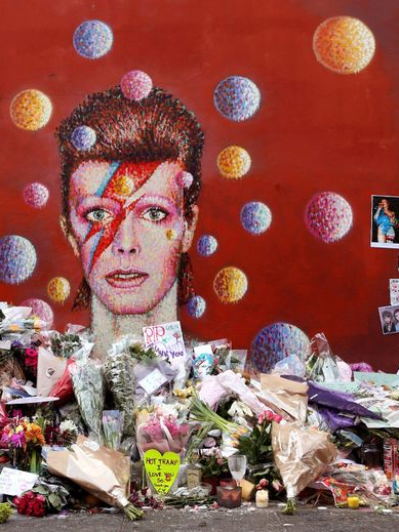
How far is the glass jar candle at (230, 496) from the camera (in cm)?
437.5
